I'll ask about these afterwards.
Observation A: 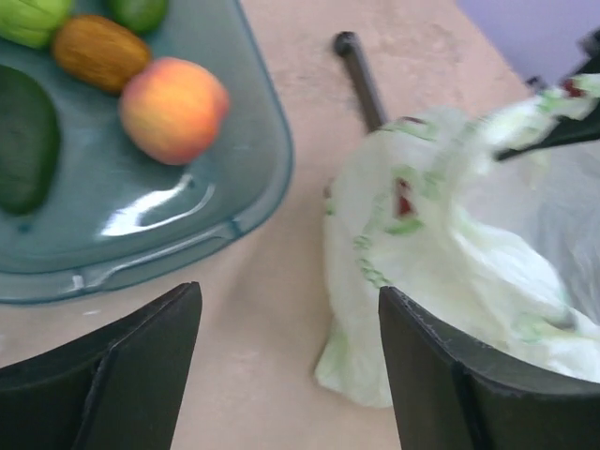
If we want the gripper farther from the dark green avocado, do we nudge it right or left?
Right.
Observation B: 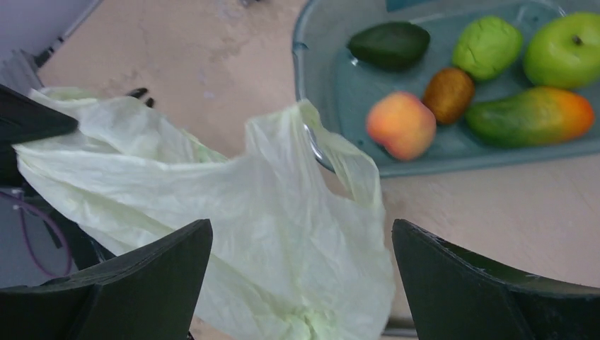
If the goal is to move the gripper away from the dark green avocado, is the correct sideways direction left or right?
Left.
